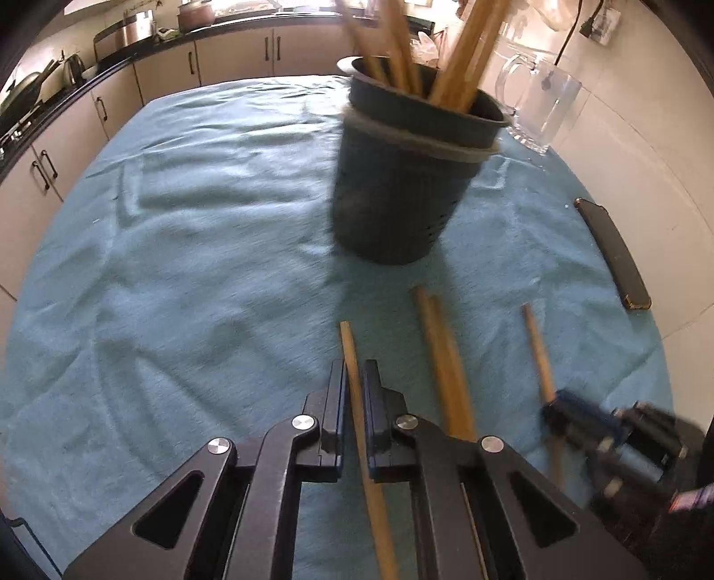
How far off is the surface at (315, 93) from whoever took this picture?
Its depth is about 28.9 centimetres.
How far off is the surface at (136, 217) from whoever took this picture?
Its depth is about 15.9 centimetres.
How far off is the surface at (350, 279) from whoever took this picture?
Its depth is about 15.7 centimetres.
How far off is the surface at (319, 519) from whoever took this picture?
Its depth is about 9.4 centimetres.
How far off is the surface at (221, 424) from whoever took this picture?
Its depth is about 10.9 centimetres.
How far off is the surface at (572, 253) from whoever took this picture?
Its depth is about 20.6 centimetres.
